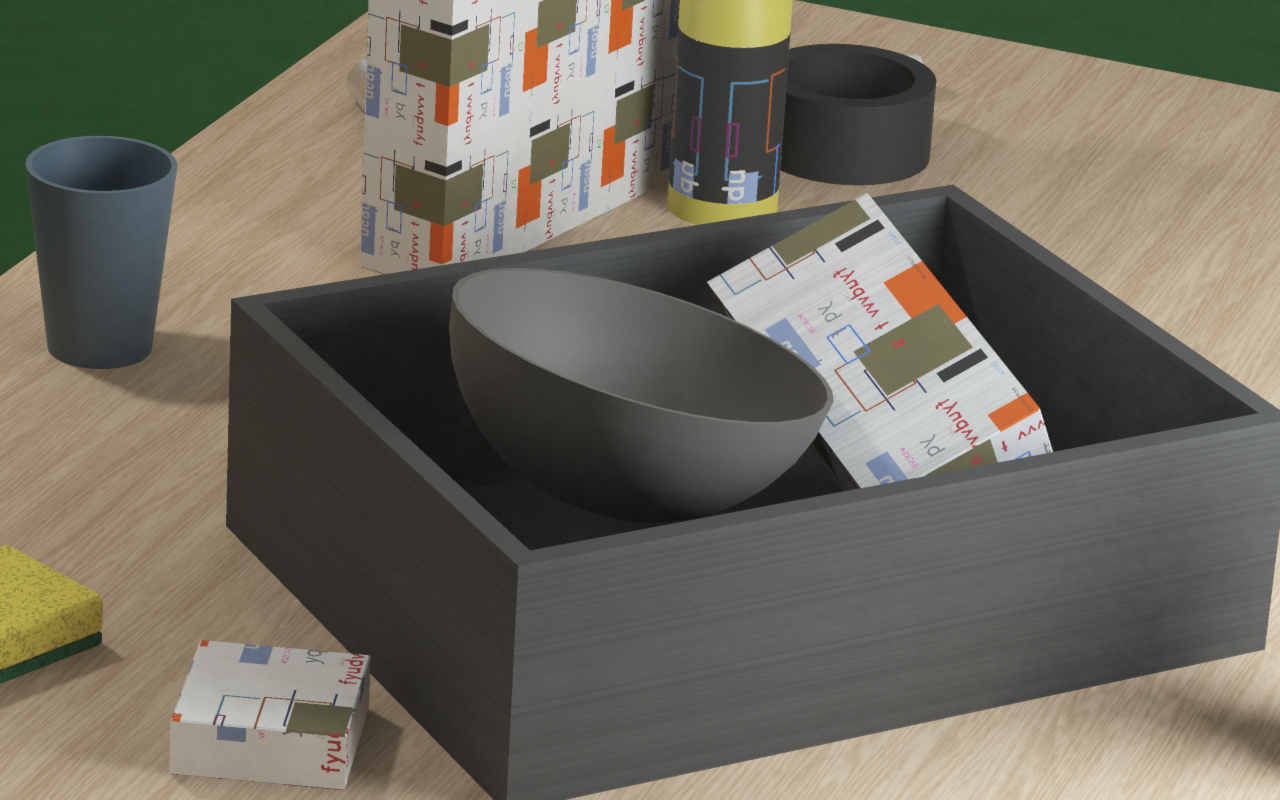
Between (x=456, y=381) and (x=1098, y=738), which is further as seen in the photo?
(x=456, y=381)

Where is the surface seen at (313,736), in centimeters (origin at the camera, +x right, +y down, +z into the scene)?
(-14.2, 14.6, 214.3)

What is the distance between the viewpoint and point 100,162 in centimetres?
255.3

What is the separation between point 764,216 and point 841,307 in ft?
0.417

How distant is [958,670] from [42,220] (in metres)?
0.564

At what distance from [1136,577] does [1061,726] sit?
79 millimetres

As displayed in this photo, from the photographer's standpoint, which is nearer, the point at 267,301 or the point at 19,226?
the point at 267,301

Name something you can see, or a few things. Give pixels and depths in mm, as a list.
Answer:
- bowl (636, 362): 2349 mm

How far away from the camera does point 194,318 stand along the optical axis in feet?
8.530

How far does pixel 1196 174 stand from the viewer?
286.3 centimetres

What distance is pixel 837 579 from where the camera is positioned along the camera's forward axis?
218.1cm

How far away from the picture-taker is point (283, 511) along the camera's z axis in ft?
7.592

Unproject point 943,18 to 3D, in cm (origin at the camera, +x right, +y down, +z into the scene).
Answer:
(34.8, -43.7, 566.0)

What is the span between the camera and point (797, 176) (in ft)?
9.269

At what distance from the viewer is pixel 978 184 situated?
111.43 inches

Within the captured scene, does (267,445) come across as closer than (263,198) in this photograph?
Yes

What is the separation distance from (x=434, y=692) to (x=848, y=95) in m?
0.792

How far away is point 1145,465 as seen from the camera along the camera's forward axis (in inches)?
88.23
